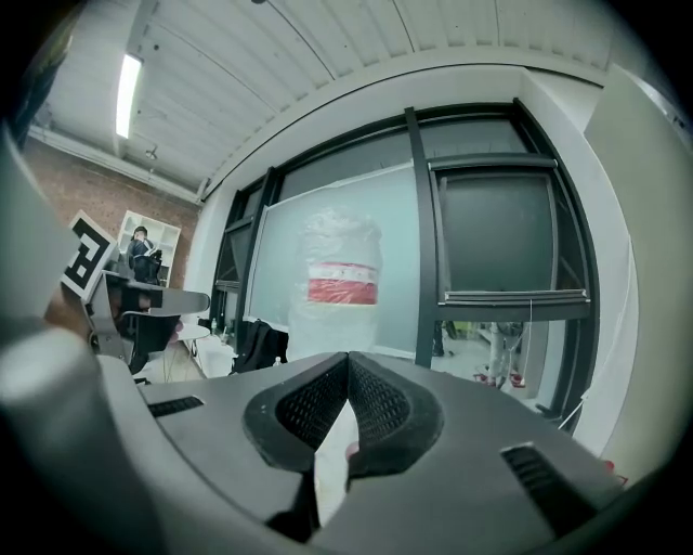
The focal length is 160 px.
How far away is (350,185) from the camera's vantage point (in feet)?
3.872

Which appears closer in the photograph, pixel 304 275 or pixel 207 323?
pixel 304 275

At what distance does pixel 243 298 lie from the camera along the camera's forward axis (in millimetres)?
1493

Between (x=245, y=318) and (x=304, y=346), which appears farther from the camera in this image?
(x=245, y=318)

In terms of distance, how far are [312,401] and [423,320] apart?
0.742m

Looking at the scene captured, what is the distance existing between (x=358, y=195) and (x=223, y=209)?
2.240 metres

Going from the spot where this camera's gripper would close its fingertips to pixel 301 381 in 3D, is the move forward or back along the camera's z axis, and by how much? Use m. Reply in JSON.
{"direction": "back", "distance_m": 0.037}

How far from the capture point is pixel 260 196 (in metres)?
1.687

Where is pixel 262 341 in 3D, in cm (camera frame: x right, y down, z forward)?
(-63.7, 52.1, 106.6)

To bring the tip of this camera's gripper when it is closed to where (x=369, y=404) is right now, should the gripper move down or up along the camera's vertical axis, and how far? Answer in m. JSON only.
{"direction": "down", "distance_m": 0.024}

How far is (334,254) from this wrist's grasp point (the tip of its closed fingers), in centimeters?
29.1

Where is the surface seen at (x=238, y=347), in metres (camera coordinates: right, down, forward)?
(-1.123, 0.775, 1.389)

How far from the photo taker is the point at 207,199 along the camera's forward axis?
2.407 metres

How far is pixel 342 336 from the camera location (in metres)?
0.362

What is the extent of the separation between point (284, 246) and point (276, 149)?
118.0 centimetres

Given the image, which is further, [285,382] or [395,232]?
[395,232]

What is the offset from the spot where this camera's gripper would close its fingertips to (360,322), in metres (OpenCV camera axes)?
(0.034, 0.070, 0.276)

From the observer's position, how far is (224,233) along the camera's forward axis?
2.055 metres

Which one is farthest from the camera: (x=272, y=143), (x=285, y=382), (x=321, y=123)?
(x=272, y=143)

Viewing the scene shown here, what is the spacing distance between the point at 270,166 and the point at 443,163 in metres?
1.980

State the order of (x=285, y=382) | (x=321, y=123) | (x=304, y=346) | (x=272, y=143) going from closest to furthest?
(x=285, y=382) → (x=304, y=346) → (x=321, y=123) → (x=272, y=143)

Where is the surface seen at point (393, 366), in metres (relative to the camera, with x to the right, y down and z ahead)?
(0.026, 0.056, 0.085)

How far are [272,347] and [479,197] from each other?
1.726m

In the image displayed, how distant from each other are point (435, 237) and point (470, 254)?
0.787ft

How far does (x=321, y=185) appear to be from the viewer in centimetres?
144.6

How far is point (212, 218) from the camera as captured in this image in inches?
75.37

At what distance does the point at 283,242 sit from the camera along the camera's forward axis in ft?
4.674
